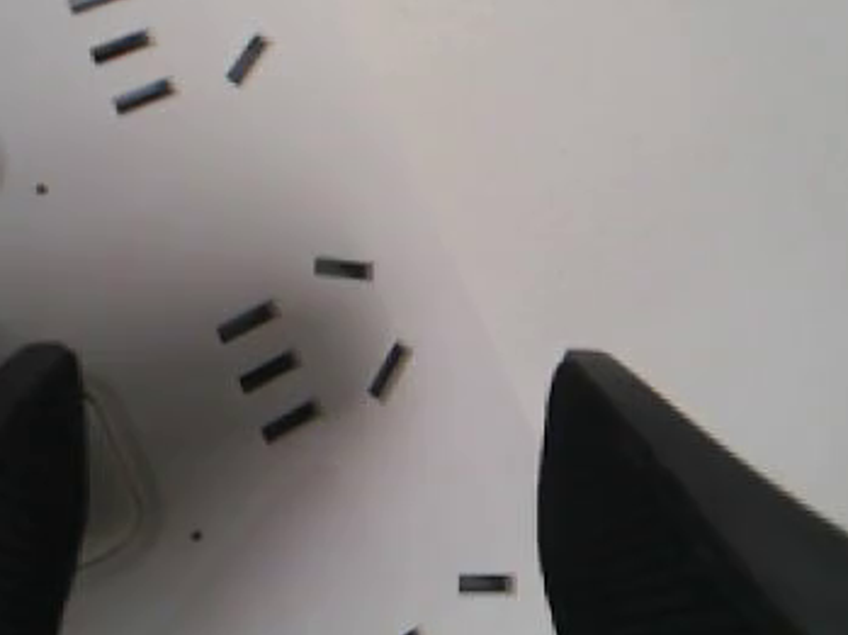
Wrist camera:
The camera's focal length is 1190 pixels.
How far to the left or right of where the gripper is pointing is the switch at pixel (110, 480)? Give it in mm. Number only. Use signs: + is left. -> 22
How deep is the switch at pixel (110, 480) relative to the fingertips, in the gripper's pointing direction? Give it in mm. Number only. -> 10
